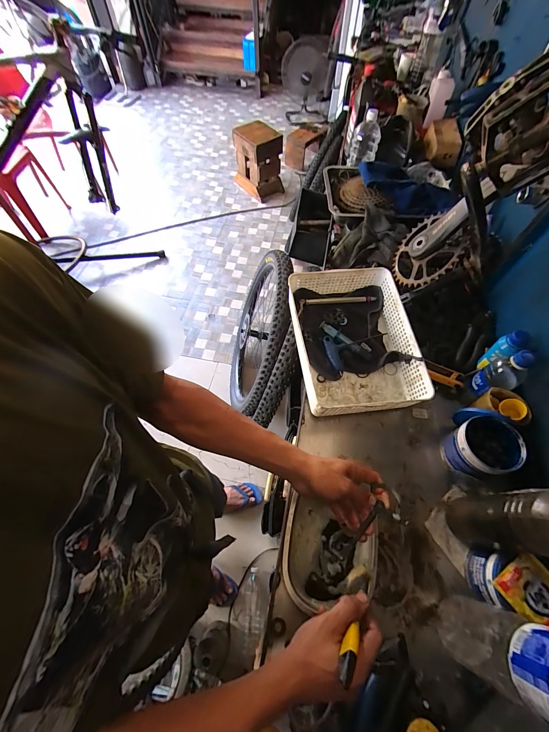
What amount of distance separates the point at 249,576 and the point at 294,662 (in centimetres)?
96.3

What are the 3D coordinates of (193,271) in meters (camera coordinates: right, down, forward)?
(-0.544, -0.635, 1.997)

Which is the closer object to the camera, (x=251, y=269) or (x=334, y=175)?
(x=334, y=175)

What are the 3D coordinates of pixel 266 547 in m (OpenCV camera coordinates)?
(-0.032, 0.749, 1.226)

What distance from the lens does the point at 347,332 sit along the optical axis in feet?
2.337

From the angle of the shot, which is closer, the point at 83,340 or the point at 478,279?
the point at 83,340

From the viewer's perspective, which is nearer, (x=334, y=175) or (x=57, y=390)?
(x=57, y=390)

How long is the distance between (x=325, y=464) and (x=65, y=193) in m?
2.793

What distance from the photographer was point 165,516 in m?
0.337

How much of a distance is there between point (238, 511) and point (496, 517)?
1.066 metres

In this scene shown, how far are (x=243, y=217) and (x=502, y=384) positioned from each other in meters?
2.159

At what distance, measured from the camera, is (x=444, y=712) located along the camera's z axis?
0.431 metres

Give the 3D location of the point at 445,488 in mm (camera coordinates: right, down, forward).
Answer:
(334, 239, 578)

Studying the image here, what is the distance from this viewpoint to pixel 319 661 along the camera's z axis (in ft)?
1.102

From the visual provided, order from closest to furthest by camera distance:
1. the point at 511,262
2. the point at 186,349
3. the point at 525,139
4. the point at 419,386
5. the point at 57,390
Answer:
1. the point at 57,390
2. the point at 525,139
3. the point at 419,386
4. the point at 511,262
5. the point at 186,349

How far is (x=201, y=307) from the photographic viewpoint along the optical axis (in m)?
1.855

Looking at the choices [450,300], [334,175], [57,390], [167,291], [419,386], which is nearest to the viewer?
[57,390]

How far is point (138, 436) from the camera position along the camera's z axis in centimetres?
30.5

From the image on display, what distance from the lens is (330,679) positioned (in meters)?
0.326

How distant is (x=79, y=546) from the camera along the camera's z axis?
0.760ft

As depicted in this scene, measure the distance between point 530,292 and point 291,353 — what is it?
0.586 meters

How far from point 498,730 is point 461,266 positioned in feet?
2.162

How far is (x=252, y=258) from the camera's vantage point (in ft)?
6.865
